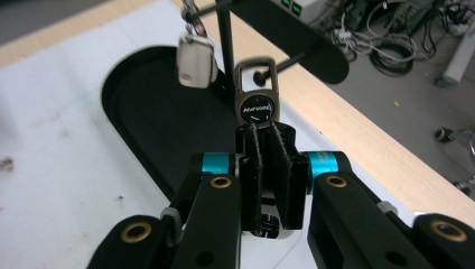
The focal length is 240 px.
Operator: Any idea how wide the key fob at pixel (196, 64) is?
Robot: 4.0 centimetres
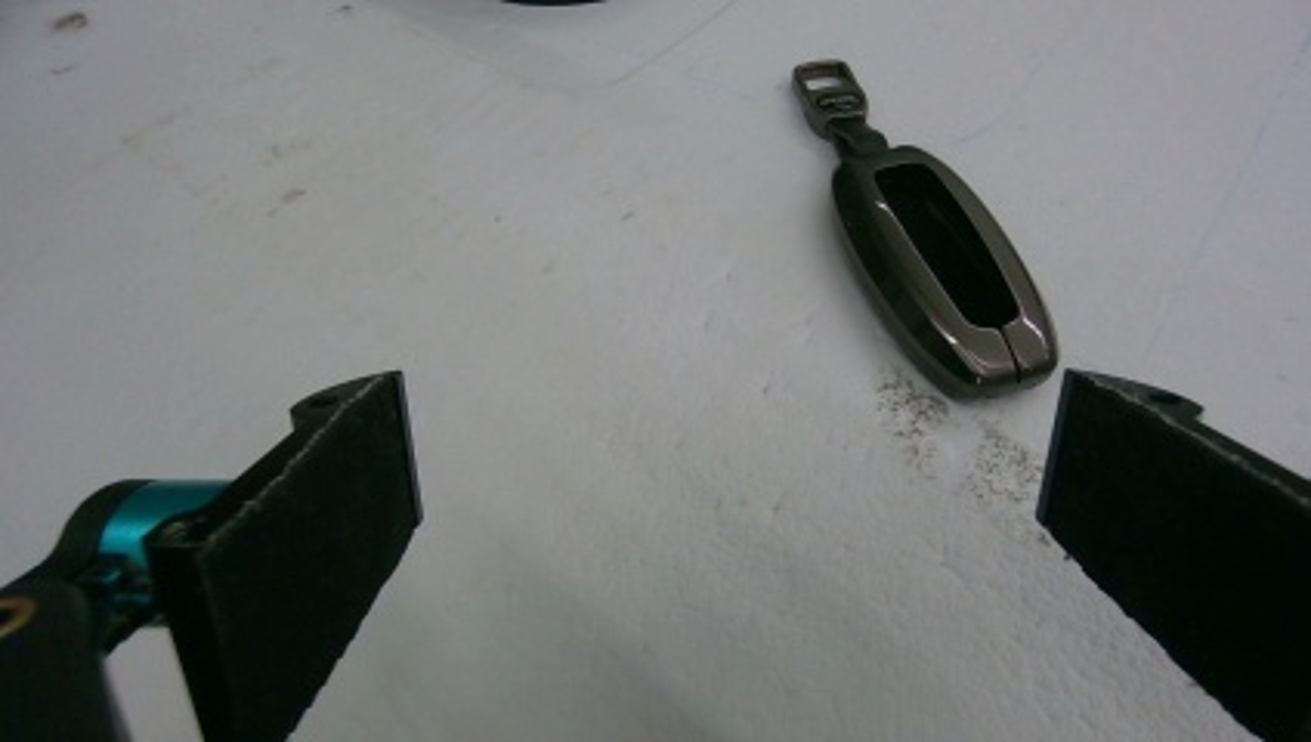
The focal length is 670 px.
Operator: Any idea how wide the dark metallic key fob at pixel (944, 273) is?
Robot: 3.9 centimetres
